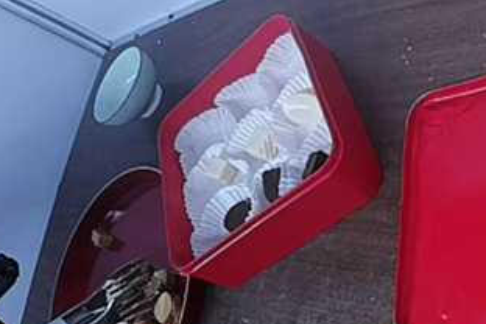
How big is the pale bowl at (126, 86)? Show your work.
Actual size ≈ 9.7 cm
Edge pixels: (113, 125), (147, 56)
Apparent size = √((147 − 113)² + (125 − 56)²) = 77 px
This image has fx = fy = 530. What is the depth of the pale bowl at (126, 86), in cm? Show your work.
Distance from the camera = focal length × actual size ÷ apparent size = 530 × 9.7 ÷ 77 = 66.8 cm
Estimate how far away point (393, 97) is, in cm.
40.0
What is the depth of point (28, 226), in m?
0.867
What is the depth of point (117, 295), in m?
0.498
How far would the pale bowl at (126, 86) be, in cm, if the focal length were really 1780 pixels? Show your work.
Distance from the camera = focal length × actual size ÷ apparent size = 1780 × 9.7 ÷ 77 = 224.2 cm
